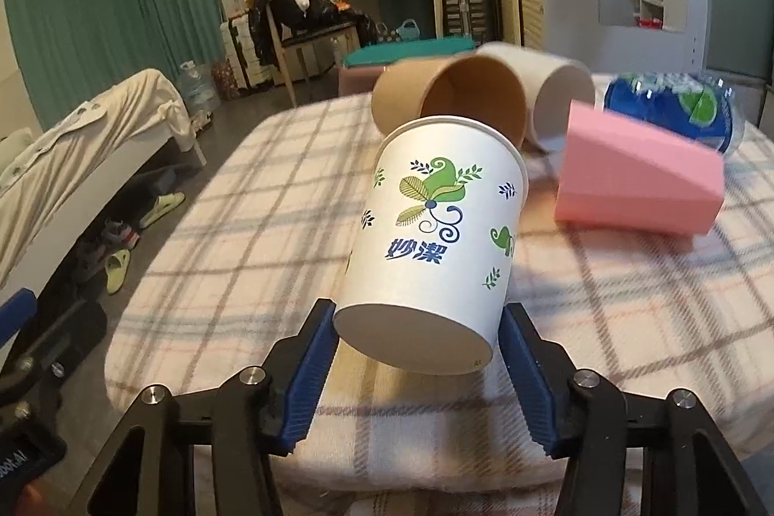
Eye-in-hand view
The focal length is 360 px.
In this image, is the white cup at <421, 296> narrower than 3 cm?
no
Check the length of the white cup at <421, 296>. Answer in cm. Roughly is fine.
9 cm
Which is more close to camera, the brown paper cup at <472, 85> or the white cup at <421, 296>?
the white cup
